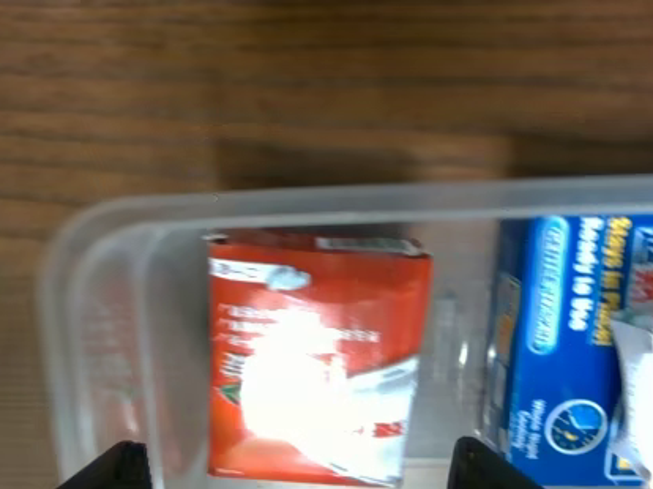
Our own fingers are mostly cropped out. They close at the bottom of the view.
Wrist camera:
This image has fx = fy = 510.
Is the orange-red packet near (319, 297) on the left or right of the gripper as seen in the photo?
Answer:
From what I can see, right.
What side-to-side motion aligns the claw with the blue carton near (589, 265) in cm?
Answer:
From here, 9.6 centimetres to the right.
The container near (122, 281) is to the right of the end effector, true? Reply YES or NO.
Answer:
NO
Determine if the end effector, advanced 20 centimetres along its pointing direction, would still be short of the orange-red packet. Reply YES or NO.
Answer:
NO
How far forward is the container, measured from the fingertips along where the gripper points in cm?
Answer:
11.2 centimetres in the pointing direction.
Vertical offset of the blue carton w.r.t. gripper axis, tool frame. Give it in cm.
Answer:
Move 0.7 centimetres up.
